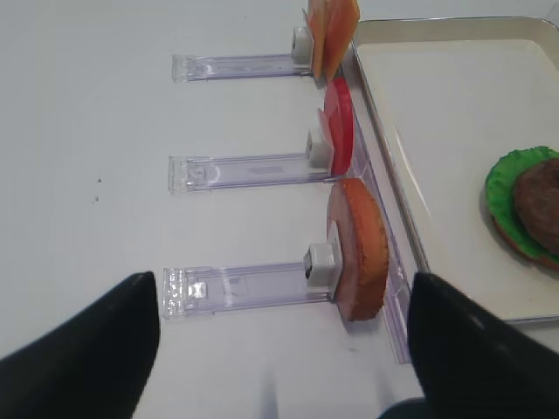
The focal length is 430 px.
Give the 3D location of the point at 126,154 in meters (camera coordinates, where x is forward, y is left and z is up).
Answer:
(0.402, 0.144, 0.034)

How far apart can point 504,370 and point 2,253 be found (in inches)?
14.54

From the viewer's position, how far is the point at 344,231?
0.912ft

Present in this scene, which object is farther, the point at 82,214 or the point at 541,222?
the point at 82,214

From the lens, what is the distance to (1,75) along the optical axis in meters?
0.461

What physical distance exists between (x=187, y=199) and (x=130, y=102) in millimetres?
140

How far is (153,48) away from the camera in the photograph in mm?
498

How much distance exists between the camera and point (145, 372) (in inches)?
4.30

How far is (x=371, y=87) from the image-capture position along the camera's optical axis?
1.544 ft

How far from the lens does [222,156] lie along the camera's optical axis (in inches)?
15.98

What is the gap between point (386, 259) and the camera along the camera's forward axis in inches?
9.79

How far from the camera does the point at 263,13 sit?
21.57 inches

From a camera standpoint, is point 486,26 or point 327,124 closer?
point 327,124

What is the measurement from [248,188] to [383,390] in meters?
0.193

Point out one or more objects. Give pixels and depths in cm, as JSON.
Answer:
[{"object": "tomato slices", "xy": [340, 130], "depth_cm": 34.3}]

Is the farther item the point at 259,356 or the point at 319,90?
the point at 319,90

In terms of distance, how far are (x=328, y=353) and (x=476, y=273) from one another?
0.139 meters

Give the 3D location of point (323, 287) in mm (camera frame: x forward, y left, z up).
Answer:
(319, -32, -72)
